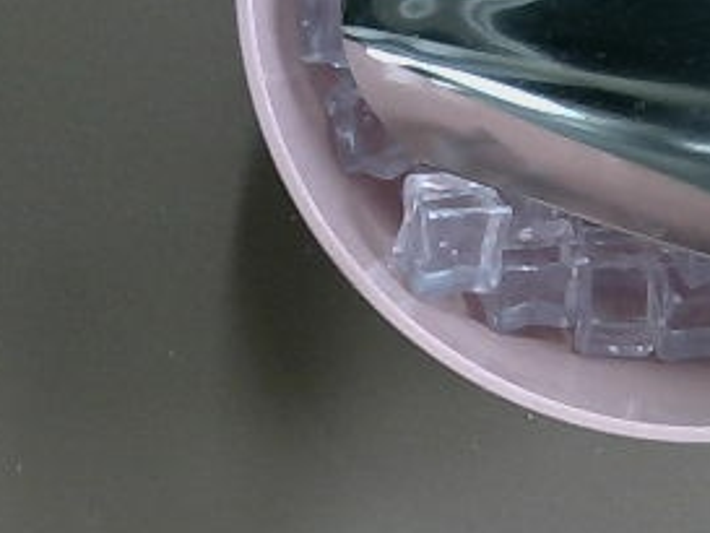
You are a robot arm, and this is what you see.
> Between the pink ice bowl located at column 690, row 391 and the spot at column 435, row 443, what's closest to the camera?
The pink ice bowl located at column 690, row 391.
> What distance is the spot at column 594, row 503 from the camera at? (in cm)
The camera is 34.7 cm from the spot at column 594, row 503.
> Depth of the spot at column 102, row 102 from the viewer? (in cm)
Somewhere near 36.1 cm.
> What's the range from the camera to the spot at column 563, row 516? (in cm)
I'd say 34.7 cm.
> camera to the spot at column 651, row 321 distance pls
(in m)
It's 0.300 m away.
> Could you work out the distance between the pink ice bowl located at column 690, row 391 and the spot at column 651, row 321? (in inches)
I'd say 1.0 in.
